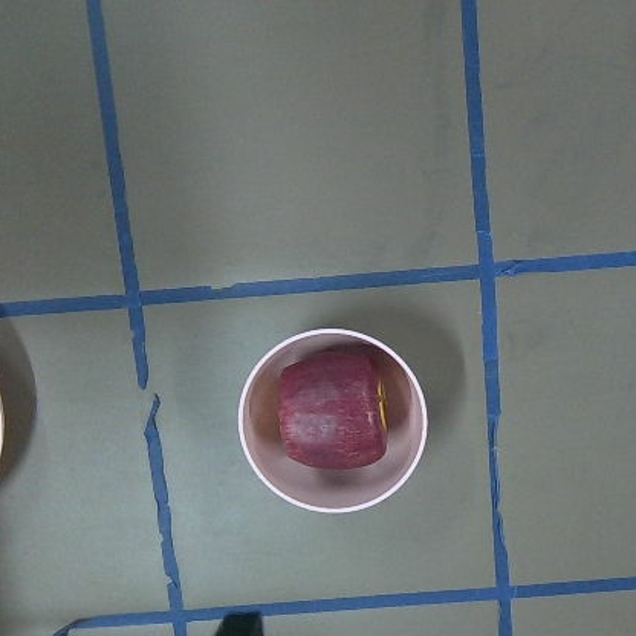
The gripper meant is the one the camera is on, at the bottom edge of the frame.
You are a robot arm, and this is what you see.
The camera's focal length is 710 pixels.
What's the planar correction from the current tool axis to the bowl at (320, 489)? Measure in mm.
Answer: It's 83 mm left and 55 mm down in the gripper's frame.
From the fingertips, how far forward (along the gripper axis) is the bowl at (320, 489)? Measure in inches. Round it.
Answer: About 12 in along the axis.
